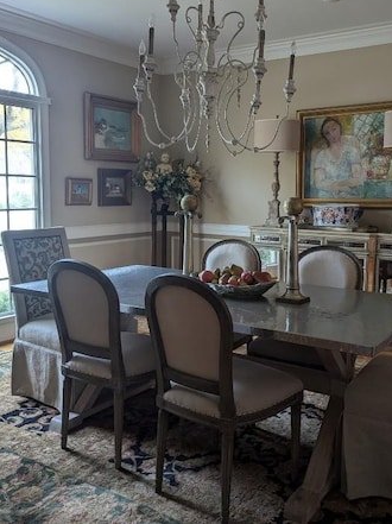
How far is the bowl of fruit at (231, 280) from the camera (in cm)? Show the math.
Opposite edges: (196, 276), (274, 285)
Real span ≈ 38.8 cm
Span in pixels = √((274 - 196)² + (285 - 276)²) = 79 px
Focal length ≈ 520 px
Depth = focal length × real span / span in pixels = 520 × 38.8 / 79 = 255.4 cm
